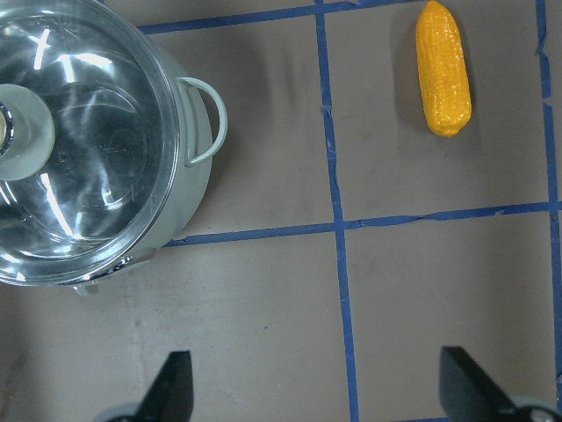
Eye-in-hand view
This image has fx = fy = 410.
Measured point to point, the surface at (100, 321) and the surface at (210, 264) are 15 cm apart.
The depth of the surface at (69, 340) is 48 cm.
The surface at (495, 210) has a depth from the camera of 45 cm.
